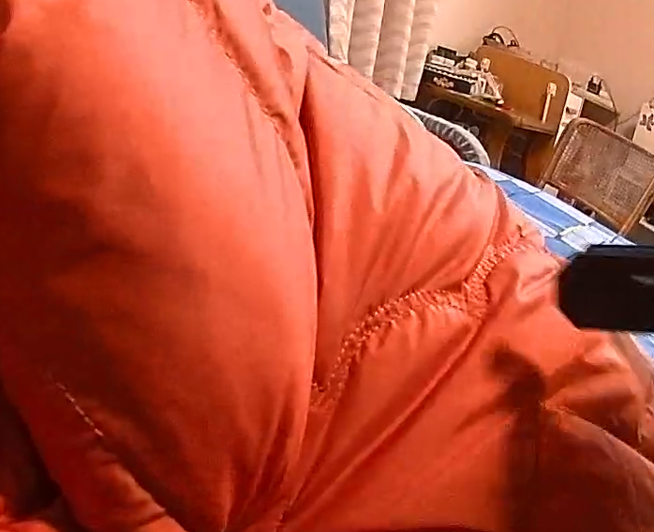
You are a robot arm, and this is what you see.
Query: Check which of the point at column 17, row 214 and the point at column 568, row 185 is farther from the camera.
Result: The point at column 568, row 185.
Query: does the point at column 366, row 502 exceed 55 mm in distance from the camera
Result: Yes.
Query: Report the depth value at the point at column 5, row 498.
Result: 97 mm.
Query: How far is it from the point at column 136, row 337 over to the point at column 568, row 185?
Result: 1886 mm.
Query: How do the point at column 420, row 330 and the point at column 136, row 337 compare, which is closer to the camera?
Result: The point at column 136, row 337.
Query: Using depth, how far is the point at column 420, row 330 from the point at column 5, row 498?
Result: 108 mm.
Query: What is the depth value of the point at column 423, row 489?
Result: 132 mm.
